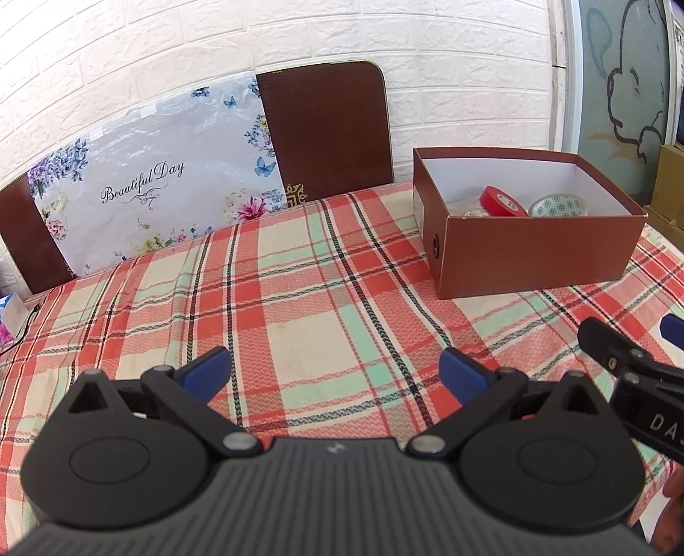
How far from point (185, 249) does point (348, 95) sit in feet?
1.21

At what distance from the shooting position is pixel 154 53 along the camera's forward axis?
0.36 meters

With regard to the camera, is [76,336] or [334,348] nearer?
[334,348]

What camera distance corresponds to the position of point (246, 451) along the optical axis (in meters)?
0.06

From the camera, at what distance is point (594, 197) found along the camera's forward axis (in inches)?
13.20

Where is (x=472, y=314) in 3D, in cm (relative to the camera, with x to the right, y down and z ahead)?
(14.3, 4.0, 30.5)

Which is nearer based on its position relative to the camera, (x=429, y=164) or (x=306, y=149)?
(x=429, y=164)

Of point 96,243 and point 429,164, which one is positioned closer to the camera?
point 429,164

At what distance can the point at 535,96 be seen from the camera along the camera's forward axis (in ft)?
1.79

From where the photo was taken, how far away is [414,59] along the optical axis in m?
0.47

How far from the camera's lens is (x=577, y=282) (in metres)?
0.30

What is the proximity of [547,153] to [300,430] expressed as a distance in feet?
1.57

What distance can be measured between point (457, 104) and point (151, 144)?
56.3 centimetres

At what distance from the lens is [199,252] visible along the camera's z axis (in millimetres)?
466

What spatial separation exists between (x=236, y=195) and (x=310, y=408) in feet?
1.28

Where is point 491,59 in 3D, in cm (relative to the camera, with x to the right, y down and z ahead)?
(32.6, -44.3, 48.5)

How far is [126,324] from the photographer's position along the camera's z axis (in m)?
0.36
